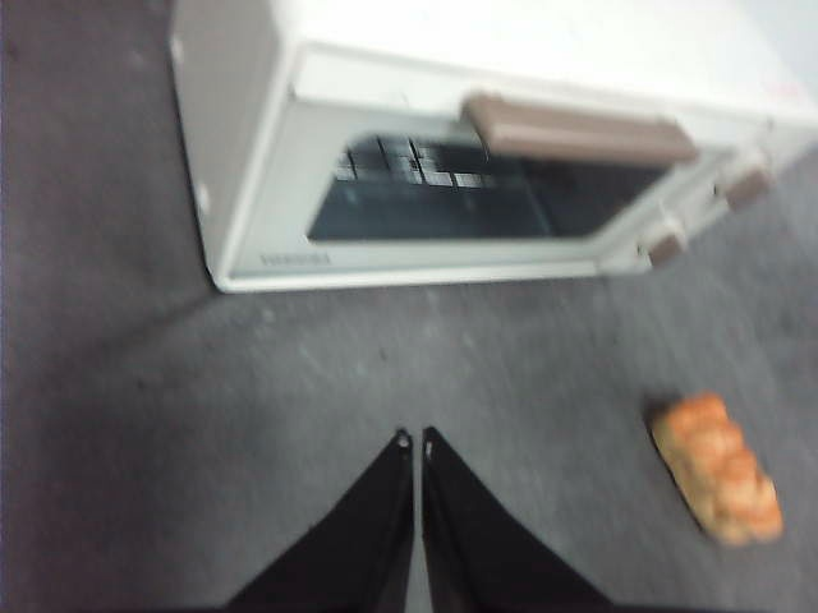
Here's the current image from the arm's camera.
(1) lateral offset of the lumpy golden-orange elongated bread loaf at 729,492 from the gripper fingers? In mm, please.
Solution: Estimate: 211 millimetres right.
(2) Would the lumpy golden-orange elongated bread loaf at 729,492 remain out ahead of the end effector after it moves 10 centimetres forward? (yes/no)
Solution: yes
